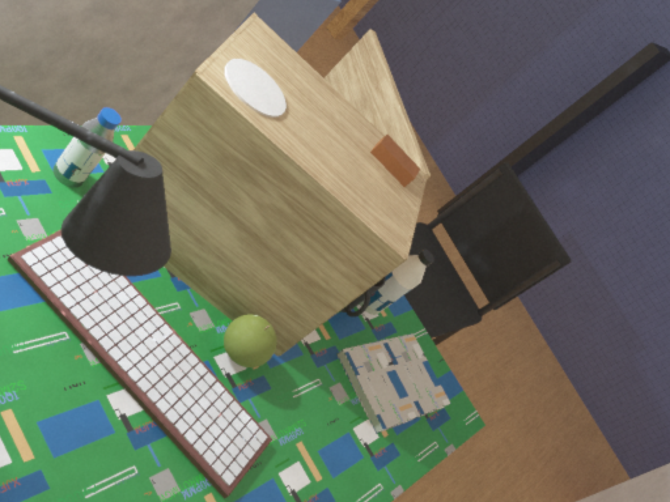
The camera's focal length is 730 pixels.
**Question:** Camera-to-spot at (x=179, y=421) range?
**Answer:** 97.7cm

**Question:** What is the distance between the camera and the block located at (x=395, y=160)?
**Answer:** 114.5cm

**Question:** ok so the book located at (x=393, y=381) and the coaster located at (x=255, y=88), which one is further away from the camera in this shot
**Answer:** the book

